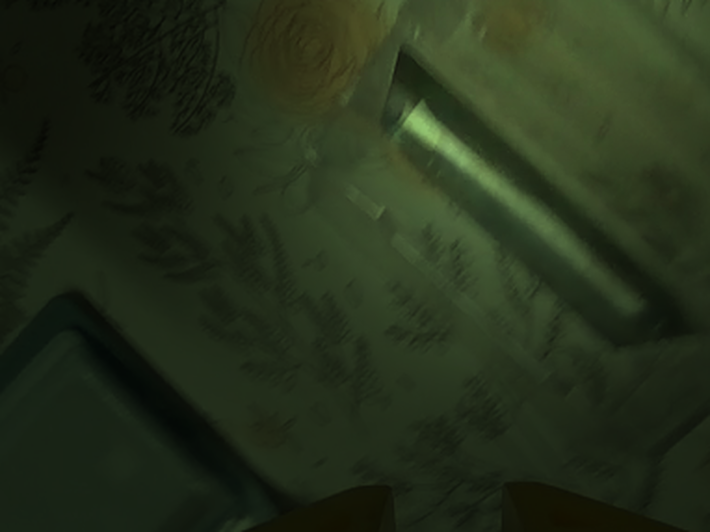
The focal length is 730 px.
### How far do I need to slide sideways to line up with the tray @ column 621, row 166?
right by 4.9 centimeters

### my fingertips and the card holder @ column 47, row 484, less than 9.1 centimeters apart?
no

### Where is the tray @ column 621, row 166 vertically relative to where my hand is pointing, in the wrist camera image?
up by 0.7 centimeters

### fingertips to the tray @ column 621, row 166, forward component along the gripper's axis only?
11.6 centimeters

